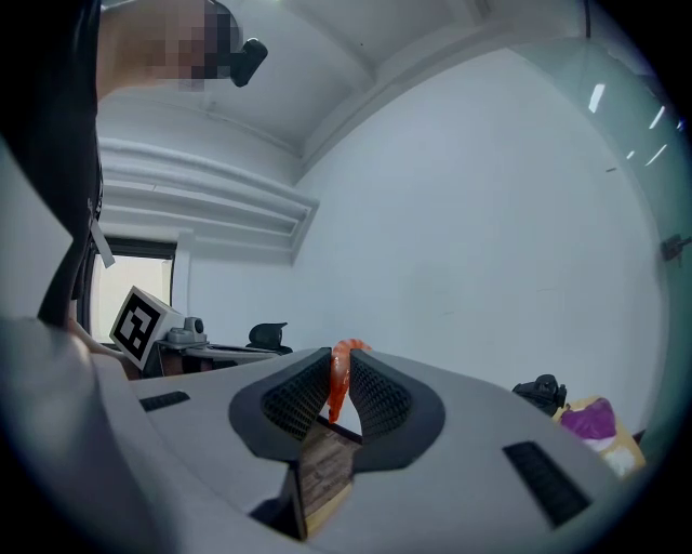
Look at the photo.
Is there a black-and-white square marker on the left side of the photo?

Yes, there is a black-and-white square marker on the left.

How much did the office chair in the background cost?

Can't tell from the photo.

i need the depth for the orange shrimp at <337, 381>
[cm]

approximately 9.8 cm

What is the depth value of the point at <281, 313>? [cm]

approximately 147.4 cm

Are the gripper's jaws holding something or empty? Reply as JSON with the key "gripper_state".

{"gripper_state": "holding something"}

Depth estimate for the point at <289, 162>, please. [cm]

approximately 184.6 cm

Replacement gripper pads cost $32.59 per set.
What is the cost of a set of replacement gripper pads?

$32.59 per set

